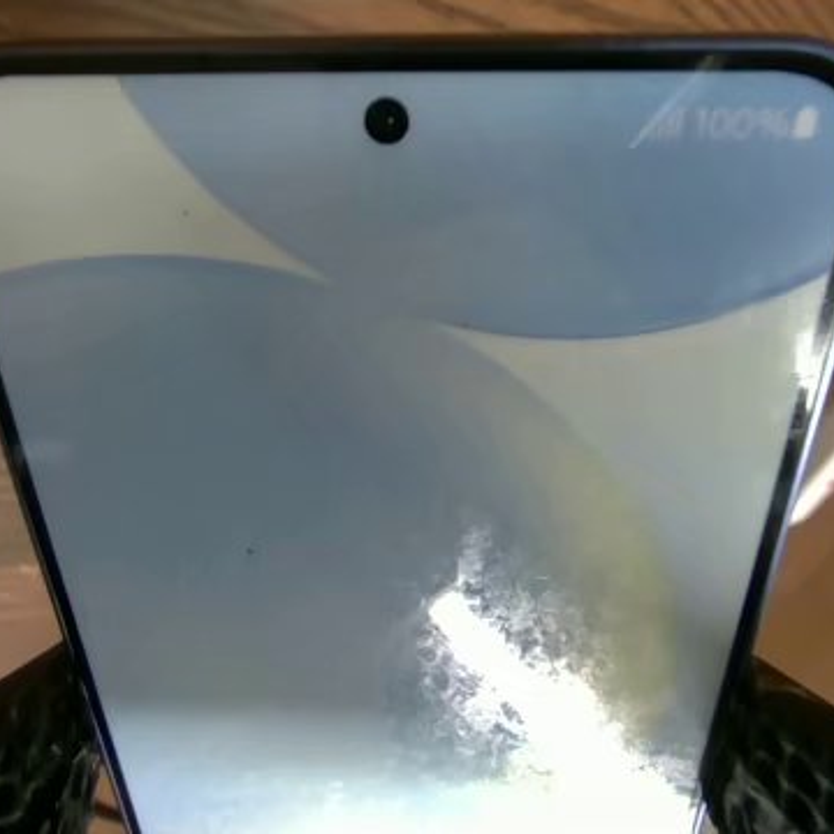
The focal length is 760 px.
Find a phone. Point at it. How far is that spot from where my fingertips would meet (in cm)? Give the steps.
Where the fingertips would meet: pixel (411, 685), depth ~ 9.5 cm
Phone: pixel (404, 290), depth ~ 6.3 cm
Forward = object depth - fingertip depth = 6.3 - 9.5 = -3.2 cm
Right of the fingertips ~ 0.0 cm
Down from the fingertips ~ -4.4 cm
Straight-line distance = sqrt(forward**2 + right**2 + down**2) = sqrt((-3.2)**2 + 0.0**2 + (-4.4)**2) = 5.4 cm
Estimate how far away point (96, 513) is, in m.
0.07
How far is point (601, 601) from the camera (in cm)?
7.7
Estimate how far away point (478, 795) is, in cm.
9.2
